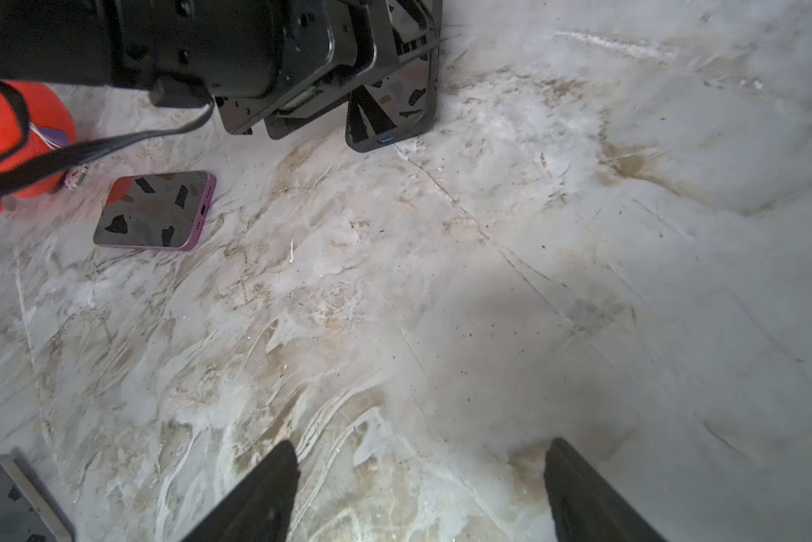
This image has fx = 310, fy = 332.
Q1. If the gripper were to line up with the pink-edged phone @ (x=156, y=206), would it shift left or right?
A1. left

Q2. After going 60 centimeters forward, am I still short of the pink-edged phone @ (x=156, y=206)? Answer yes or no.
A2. no

